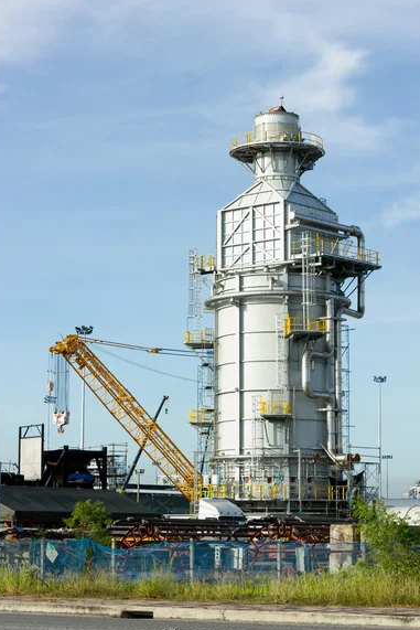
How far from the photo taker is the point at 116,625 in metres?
20.4

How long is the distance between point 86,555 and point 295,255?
42553mm

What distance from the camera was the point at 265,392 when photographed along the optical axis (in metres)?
68.0

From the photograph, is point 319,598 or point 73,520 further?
point 73,520

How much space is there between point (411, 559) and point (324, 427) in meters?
43.6

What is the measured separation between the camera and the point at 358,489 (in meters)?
68.3

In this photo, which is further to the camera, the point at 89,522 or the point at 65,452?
the point at 65,452

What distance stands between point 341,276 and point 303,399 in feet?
30.6

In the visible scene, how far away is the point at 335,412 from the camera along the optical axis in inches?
2704

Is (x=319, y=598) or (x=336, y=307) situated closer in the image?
(x=319, y=598)

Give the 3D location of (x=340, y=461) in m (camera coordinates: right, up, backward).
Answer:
(7.91, -8.92, -67.22)

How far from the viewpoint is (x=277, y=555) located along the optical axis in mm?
28206

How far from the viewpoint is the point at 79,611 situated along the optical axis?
23.0 meters

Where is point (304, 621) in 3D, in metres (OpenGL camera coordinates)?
(1.80, -5.80, -20.91)

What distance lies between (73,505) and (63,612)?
38.6 metres

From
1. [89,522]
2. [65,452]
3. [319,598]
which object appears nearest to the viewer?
[319,598]

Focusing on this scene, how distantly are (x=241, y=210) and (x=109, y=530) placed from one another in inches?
1430

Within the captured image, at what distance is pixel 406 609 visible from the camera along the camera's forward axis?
875 inches

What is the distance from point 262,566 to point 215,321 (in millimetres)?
44790

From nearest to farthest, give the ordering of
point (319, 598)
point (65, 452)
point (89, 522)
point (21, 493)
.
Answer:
point (319, 598) → point (89, 522) → point (21, 493) → point (65, 452)

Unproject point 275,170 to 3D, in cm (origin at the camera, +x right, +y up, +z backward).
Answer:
(427, 948, -7269)

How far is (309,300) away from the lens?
68521 millimetres

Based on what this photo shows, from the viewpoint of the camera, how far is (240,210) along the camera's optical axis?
2812 inches
